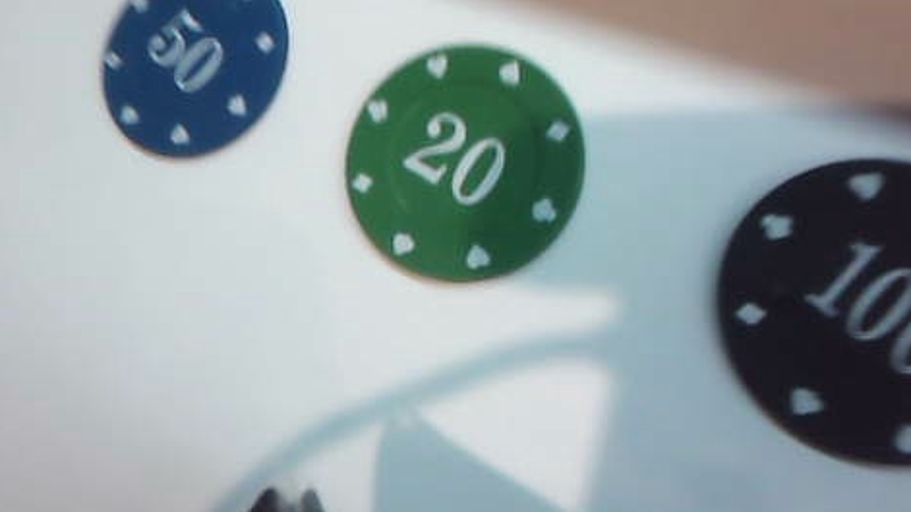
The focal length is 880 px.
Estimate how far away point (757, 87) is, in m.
0.126
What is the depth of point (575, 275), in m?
0.128
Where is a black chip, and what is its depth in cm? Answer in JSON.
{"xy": [848, 288], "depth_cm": 11.5}
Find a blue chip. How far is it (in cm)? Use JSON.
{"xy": [194, 60], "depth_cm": 16.1}
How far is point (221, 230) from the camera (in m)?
0.152
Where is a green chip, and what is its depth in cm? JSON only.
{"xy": [465, 151], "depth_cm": 13.8}
